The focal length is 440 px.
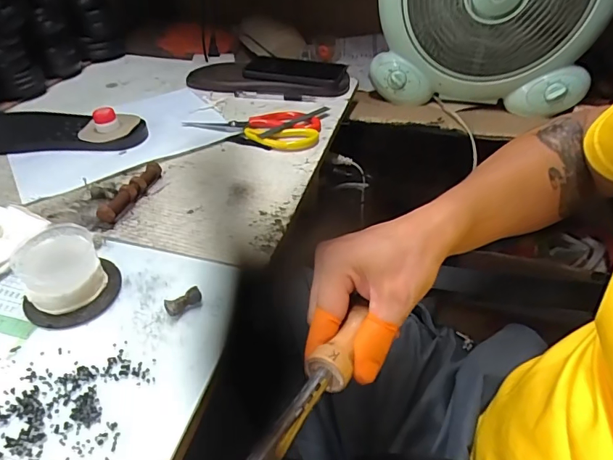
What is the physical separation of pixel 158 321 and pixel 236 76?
1.674 ft

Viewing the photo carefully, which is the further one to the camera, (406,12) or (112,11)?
(112,11)

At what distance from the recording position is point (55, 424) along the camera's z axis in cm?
29.3

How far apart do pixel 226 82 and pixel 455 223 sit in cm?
52.6

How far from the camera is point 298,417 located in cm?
26.2

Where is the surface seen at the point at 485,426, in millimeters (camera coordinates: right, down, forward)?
(151, 168, 389)

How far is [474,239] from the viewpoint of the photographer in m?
0.385

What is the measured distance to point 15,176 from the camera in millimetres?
549

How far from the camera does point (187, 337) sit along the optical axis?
35.6 centimetres

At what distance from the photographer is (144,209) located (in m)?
0.491

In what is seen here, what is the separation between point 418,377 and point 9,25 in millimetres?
747

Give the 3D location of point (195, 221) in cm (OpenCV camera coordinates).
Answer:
(-12.3, -0.9, 47.9)

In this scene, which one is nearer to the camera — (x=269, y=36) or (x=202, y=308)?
(x=202, y=308)

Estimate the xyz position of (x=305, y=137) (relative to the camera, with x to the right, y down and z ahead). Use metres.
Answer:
(-0.003, -0.127, 0.609)

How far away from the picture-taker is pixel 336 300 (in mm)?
319

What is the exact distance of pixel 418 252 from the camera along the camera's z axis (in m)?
0.325

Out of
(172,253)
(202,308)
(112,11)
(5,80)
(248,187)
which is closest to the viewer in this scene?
(202,308)

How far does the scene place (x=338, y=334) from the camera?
1.039 ft

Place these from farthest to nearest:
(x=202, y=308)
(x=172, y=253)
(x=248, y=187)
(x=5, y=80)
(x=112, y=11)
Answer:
1. (x=112, y=11)
2. (x=5, y=80)
3. (x=248, y=187)
4. (x=172, y=253)
5. (x=202, y=308)

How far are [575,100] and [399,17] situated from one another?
13.26 inches

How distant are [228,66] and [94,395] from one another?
0.640m

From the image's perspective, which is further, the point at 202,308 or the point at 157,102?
the point at 157,102

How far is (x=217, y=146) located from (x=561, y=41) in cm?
56.1
